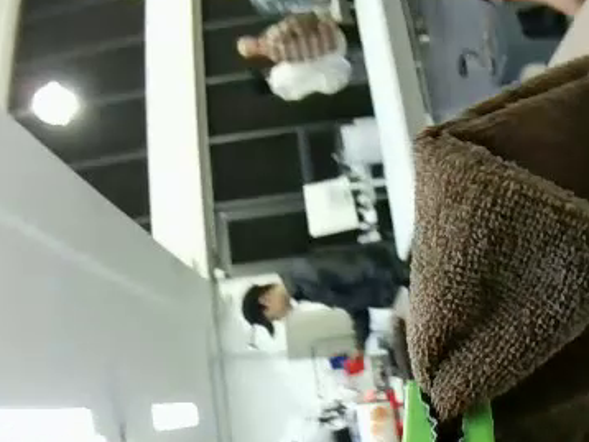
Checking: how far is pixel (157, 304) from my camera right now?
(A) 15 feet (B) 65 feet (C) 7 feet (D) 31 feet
(A)
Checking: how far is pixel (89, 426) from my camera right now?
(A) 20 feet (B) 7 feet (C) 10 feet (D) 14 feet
(C)
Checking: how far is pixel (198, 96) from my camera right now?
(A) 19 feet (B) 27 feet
(A)
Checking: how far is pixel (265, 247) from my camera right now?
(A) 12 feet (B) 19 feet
(B)
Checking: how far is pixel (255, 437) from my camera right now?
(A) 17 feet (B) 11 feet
(A)
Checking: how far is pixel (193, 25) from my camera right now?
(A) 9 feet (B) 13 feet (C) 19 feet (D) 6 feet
(C)
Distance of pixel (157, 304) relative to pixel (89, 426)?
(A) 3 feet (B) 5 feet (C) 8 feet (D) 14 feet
(B)
